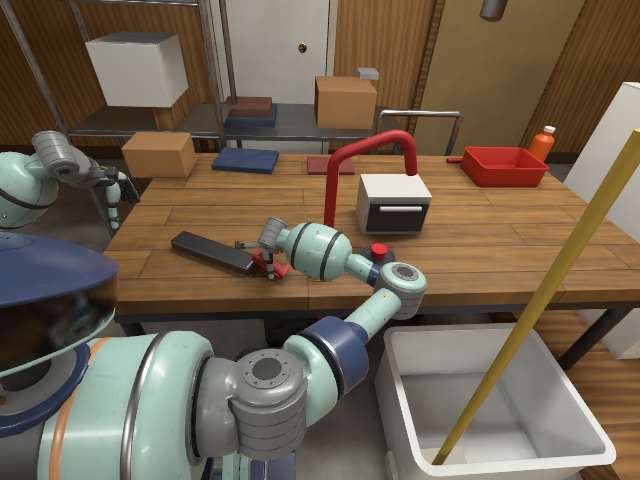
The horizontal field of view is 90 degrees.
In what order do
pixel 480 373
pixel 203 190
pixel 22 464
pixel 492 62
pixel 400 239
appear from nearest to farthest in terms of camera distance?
pixel 22 464
pixel 400 239
pixel 203 190
pixel 480 373
pixel 492 62

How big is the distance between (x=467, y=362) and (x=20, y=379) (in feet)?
5.355

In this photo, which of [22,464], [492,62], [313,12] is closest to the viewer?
[22,464]

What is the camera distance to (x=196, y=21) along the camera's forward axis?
2615 millimetres

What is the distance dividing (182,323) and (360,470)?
1.127 meters

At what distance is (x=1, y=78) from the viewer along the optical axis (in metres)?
2.778

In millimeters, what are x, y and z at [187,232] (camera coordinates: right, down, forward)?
(-441, -25, 1066)

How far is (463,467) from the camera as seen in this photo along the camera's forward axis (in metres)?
0.962

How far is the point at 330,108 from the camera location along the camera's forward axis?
6.562ft

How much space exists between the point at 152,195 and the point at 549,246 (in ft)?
5.017

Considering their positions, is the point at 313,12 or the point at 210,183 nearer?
the point at 210,183

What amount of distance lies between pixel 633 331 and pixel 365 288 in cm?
135.4

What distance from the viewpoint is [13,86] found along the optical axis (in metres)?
2.823

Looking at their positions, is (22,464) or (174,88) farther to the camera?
(174,88)

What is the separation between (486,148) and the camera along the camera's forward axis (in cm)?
157.5

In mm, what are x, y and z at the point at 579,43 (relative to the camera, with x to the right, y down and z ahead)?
(2361, -1788, 2913)

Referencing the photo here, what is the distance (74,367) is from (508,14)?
3439mm

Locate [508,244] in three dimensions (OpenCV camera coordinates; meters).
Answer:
(0.681, 0.016, 1.156)

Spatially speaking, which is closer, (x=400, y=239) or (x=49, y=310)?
(x=49, y=310)

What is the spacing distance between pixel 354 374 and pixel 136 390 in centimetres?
26.3

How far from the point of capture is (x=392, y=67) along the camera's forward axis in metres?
2.934

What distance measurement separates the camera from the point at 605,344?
1544 millimetres

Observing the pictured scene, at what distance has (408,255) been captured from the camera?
3.563ft
